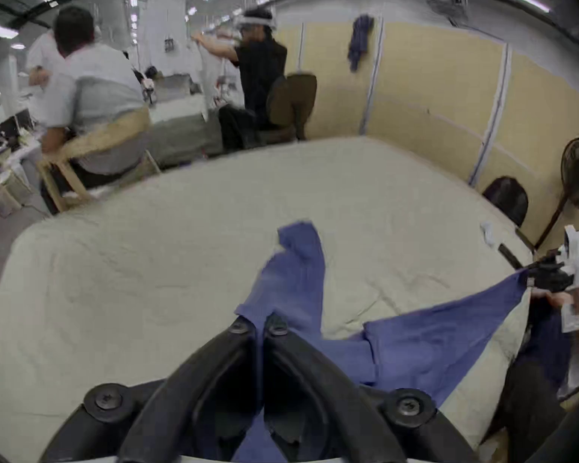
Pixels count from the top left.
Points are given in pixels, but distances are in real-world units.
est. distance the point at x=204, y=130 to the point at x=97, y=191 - 1133mm
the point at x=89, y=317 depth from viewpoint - 278mm
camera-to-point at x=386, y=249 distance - 511mm
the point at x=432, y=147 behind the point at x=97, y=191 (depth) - 619mm
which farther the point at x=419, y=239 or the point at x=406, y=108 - the point at x=406, y=108
